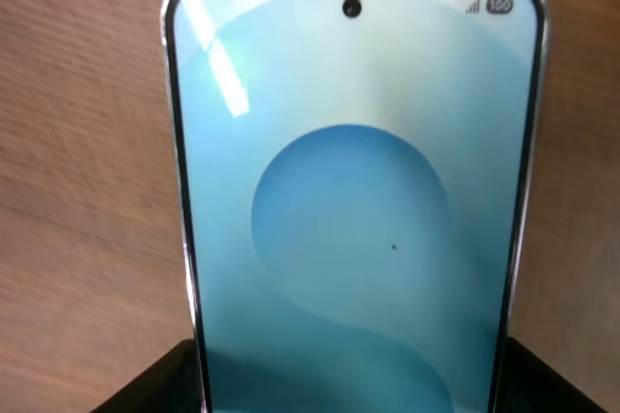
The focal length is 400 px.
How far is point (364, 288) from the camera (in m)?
0.078
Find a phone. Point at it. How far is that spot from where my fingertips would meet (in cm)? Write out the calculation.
Where the fingertips would meet: pixel (346, 362), depth ≈ 9.5 cm
Phone: pixel (354, 103), depth ≈ 7.0 cm
Ahead = object depth - fingertip depth = 7.0 - 9.5 = -2.5 cm
Right of the fingertips ≈ 0.2 cm
Down from the fingertips ≈ -5.5 cm
Straight-line distance = √(ahead² + right² + down²) = √((-2.5)² + 0.2² + (-5.5)²) = 6.0 cm
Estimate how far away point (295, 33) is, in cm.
6.7
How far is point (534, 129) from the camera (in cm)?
7.7
